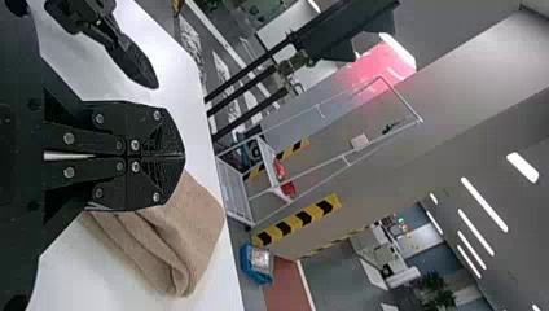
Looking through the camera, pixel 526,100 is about 179.8 cm away.
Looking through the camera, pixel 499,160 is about 236.9 cm away.
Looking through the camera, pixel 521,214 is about 415.6 cm away.
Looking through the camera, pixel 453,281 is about 1078.8 cm away.
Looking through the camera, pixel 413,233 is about 1144.7 cm away.
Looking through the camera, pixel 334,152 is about 233.4 cm away.
